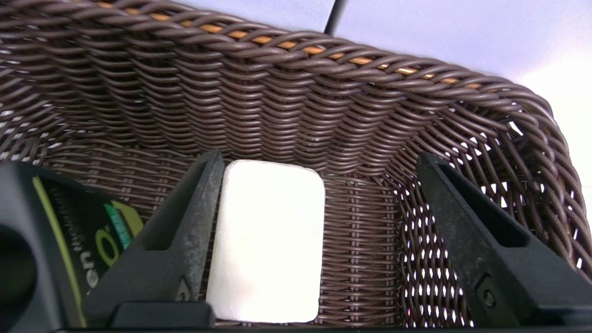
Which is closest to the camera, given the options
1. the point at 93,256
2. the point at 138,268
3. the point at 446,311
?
the point at 138,268

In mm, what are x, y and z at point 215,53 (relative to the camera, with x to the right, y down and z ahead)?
(-35, -51, 131)

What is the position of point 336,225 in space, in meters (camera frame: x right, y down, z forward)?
(0.029, 0.041, 0.212)

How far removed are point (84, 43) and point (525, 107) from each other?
8.03 inches

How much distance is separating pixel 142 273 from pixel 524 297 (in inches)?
3.58

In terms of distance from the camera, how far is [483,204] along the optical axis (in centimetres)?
9.6

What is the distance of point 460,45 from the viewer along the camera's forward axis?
134 millimetres

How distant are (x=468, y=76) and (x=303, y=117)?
8.3cm

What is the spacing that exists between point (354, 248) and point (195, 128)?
0.133m

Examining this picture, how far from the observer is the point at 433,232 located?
189mm

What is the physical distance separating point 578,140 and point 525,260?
181mm

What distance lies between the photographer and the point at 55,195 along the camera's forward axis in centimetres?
10.1

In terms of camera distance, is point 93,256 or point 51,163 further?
point 51,163

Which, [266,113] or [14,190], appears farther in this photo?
[266,113]

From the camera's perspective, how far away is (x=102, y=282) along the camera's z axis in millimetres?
68

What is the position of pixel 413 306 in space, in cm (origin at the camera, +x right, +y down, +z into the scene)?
(7.7, 9.0, 19.3)

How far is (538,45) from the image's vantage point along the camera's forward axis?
129mm

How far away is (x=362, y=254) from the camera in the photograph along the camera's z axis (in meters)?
0.210

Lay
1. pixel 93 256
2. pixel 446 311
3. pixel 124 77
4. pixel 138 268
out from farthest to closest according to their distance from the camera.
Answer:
1. pixel 446 311
2. pixel 124 77
3. pixel 93 256
4. pixel 138 268

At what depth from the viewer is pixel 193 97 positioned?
154mm

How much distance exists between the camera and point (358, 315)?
197 millimetres

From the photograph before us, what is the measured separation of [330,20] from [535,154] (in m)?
0.114
